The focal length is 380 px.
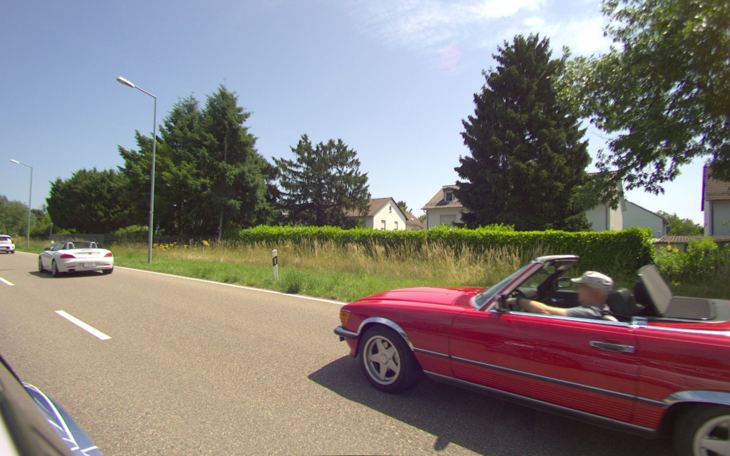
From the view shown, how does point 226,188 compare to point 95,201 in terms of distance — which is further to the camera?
point 95,201

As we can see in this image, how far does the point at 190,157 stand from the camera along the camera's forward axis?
32749 millimetres

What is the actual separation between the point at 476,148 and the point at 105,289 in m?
22.7

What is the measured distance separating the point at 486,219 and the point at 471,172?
3269mm

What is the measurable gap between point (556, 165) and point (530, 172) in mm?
1745

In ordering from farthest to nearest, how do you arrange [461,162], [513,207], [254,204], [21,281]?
[254,204] → [461,162] → [513,207] → [21,281]

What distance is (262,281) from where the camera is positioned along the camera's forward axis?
1155 centimetres

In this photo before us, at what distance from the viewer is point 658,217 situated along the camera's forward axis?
56.6 metres

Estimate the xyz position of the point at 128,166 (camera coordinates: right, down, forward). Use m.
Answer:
(-20.74, -5.30, 34.12)

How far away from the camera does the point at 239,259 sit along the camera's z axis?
18927 millimetres

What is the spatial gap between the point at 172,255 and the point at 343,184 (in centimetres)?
2949

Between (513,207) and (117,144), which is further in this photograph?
(117,144)

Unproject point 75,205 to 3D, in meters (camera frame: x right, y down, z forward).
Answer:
(-38.91, -2.90, 51.94)

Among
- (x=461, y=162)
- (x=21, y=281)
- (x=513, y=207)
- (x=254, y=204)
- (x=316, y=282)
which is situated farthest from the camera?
(x=254, y=204)

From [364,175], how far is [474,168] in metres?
26.2

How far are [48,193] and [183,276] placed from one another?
6490 cm

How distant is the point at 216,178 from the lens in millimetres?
33580

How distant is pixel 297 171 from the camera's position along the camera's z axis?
4810cm

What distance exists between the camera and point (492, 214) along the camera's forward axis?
23.6m

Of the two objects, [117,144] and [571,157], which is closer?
[571,157]

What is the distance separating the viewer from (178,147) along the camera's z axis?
39004mm

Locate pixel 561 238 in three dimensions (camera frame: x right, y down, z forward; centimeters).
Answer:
(837, 45, 1571)

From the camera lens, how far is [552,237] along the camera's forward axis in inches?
625
